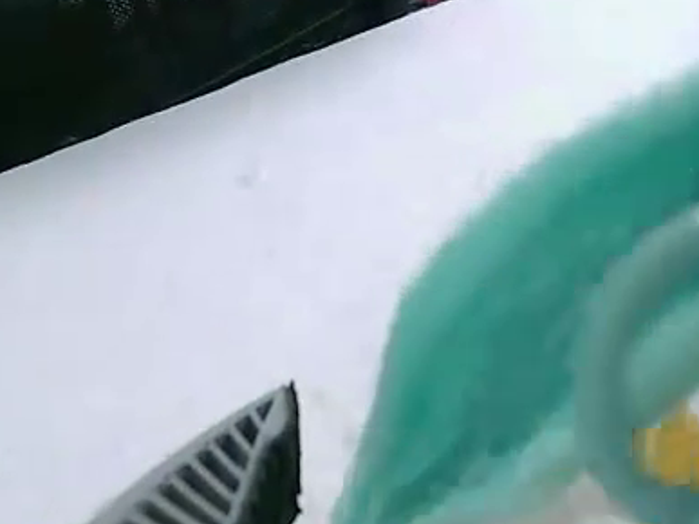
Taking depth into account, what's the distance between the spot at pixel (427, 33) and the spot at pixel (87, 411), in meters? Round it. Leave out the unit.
0.32
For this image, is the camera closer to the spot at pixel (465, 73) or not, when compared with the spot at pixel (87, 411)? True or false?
false
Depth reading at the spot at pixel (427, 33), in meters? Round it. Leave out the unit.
0.52
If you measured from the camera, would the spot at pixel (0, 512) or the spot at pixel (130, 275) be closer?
spot at pixel (0, 512)
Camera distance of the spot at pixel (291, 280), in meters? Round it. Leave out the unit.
0.38
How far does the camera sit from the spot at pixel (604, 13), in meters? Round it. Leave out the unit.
0.50
